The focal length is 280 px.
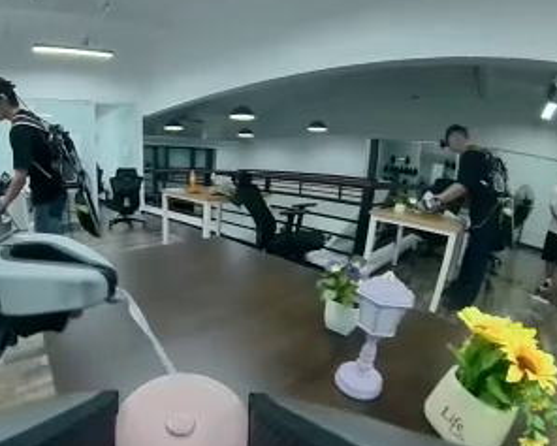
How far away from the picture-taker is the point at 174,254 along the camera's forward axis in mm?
974

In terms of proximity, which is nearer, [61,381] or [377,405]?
[61,381]

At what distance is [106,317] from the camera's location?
501 millimetres

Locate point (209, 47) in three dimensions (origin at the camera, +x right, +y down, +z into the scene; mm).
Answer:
(-882, -2688, 3952)

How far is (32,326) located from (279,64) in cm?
379.1

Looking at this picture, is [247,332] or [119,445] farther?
[247,332]

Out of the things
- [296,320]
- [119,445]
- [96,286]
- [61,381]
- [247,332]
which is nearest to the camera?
[119,445]

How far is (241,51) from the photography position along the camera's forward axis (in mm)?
3659

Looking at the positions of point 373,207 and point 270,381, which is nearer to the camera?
point 270,381

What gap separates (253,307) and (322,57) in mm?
3145

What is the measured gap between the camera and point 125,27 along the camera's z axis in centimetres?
380.2

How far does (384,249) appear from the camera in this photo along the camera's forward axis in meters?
3.482

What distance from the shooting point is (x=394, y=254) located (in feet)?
11.940

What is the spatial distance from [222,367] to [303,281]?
18.72 inches

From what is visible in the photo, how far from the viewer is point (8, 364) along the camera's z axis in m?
0.976

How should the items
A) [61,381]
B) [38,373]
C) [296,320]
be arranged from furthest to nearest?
[38,373]
[296,320]
[61,381]

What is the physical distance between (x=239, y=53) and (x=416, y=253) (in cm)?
374.3

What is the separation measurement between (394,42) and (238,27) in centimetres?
213.3

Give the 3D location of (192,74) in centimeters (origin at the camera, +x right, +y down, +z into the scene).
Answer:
(-126.4, -248.6, 430.9)

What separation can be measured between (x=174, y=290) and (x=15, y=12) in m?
4.837

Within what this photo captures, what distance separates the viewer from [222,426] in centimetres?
8.7

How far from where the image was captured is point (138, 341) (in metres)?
0.445

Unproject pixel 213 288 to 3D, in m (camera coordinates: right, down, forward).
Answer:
(-0.169, 0.177, 0.735)
